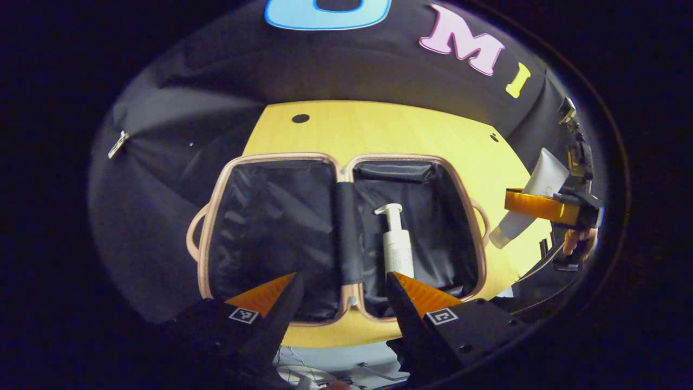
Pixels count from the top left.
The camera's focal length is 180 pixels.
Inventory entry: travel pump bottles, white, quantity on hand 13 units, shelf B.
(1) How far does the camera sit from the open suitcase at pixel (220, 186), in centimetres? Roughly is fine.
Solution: About 25 cm.
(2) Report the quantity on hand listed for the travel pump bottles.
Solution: 13 units
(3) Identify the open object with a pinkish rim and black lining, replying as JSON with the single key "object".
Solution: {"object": "suitcase"}
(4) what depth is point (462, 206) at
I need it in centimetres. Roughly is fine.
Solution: About 25 cm.
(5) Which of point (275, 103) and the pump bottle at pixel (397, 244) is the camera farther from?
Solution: Point (275, 103).
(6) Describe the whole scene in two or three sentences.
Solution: A fisheye view shows an open suitcase with a black lining lying on a light wooden table, with a white pump bottle inside it. Two gripper fingers with orange tips reach in from the bottom, and another orange-tipped gripper is by a pale tube on the right. Dark fabric hangs behind the table, with large colourful letters on it.
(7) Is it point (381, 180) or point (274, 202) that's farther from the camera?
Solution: Point (381, 180).
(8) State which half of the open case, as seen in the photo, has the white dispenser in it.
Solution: The white dispenser is in the right half of the open case.
